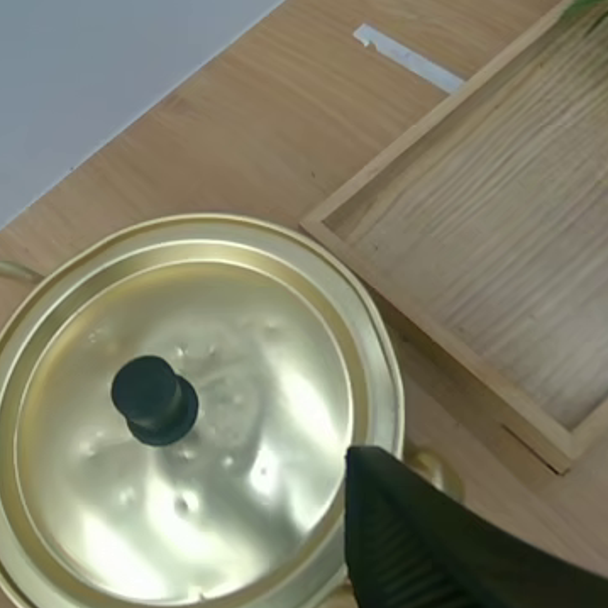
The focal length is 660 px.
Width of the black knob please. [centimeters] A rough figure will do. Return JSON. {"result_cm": 2}
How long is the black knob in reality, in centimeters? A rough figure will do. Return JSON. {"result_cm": 3}
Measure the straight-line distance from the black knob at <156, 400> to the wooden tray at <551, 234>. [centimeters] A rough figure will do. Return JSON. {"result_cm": 21}
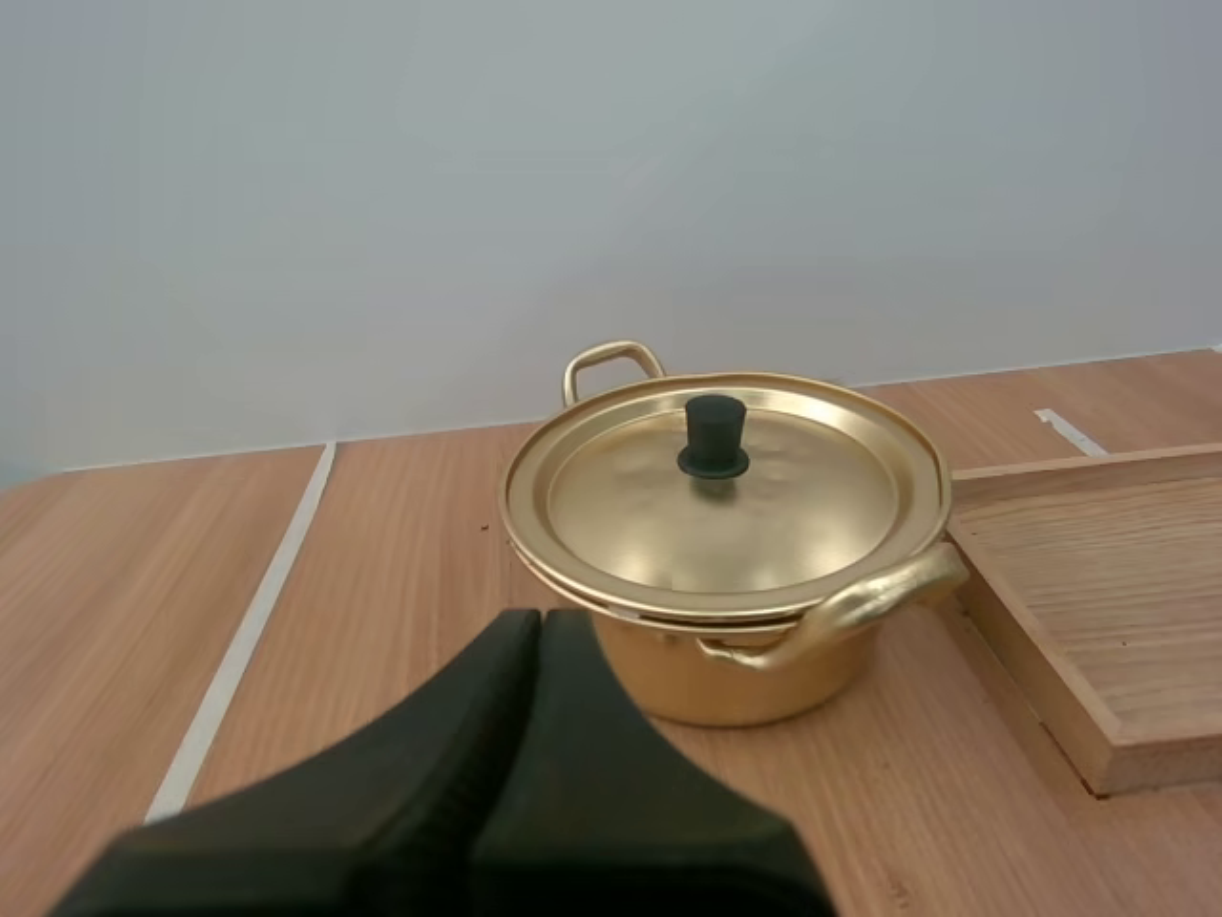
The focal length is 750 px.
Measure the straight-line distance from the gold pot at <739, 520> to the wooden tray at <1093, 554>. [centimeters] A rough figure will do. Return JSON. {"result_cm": 18}
